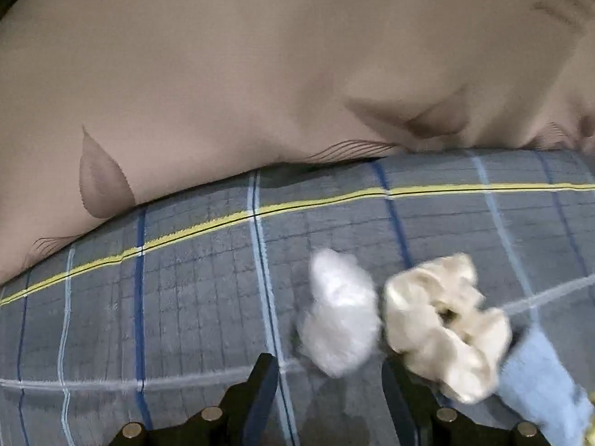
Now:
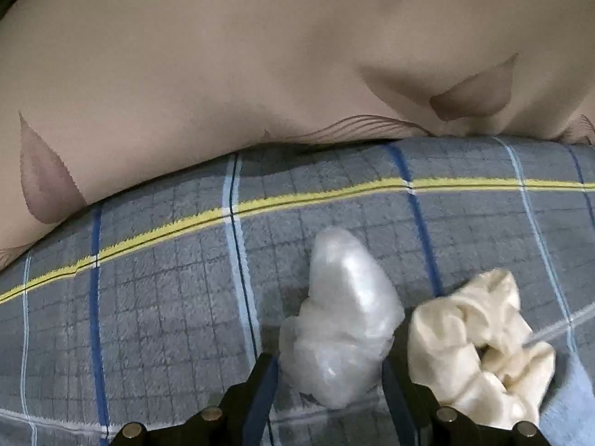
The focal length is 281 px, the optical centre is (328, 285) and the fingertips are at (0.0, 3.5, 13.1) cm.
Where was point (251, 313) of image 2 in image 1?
[268, 287]
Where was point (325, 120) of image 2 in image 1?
[322, 144]
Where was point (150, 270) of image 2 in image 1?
[189, 257]
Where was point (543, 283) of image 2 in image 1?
[506, 268]
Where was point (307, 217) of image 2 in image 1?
[309, 217]
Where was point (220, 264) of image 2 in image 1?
[245, 252]
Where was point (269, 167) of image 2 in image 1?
[281, 181]
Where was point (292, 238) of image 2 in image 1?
[298, 233]
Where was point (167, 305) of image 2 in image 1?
[202, 282]
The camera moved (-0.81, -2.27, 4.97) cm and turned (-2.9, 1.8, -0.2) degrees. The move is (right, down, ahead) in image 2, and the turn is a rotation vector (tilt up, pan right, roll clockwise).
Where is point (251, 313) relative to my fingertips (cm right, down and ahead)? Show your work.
Match in image 1: (268, 287)
Lens distortion: small
Corrected for the turn = (268, 287) rotated by (2.9, -1.8, 0.2) degrees = (259, 273)
Parallax in y = 273 - 313 = -40 px
Pixels from centre = 273 - 285 = -12 px
Depth = (focal length * move down - pixels from centre * move ahead) / parallax = (281 * (-2.27) - (-12) * 4.97) / (-40) = (-637.87 - (-59.64)) / (-40) = -578.23 / (-40) = 14.5 cm
Right of the camera ~ -4.1 cm
Down from the camera ~ 1.5 cm
From the fingertips = (right, down, depth) - fingertips = (-4.1, 1.5, 14.5) - (0.0, 3.5, 13.1) = (-4.1, -2.0, 1.4) cm
Would closing now pinch that exact spot? no
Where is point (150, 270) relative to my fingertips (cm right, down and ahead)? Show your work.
Match in image 1: (189, 257)
Lens distortion: significant, but it mostly cancels in the depth
Corrected for the turn = (189, 257) rotated by (2.9, -1.8, 0.2) degrees = (177, 241)
Parallax in y = 241 - 270 = -29 px
Pixels from centre = 241 - 285 = -44 px
Depth = (focal length * move down - pixels from centre * move ahead) / parallax = (281 * (-2.27) - (-44) * 4.97) / (-29) = (-637.87 - (-218.68)) / (-29) = -419.19 / (-29) = 14.5 cm
Right of the camera ~ -10.8 cm
Down from the camera ~ -0.9 cm
From the fingertips = (right, down, depth) - fingertips = (-10.8, -0.9, 14.5) - (0.0, 3.5, 13.1) = (-10.8, -4.4, 1.4) cm
Would closing now pinch that exact spot? no
